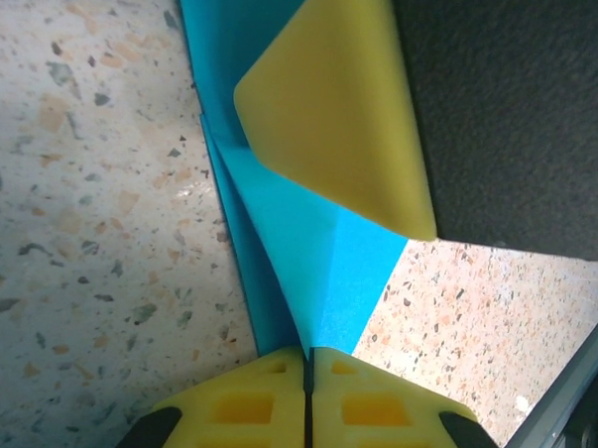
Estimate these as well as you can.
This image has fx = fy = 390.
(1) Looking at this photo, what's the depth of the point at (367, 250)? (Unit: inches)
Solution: 4.2 inches
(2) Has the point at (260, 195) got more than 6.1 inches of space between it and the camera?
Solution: no
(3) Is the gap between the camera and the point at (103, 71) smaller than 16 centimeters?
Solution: yes
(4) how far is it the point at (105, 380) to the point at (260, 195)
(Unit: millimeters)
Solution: 45 millimeters
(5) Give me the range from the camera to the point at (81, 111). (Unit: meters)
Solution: 0.061 meters
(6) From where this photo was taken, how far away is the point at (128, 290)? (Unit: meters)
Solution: 0.069 meters
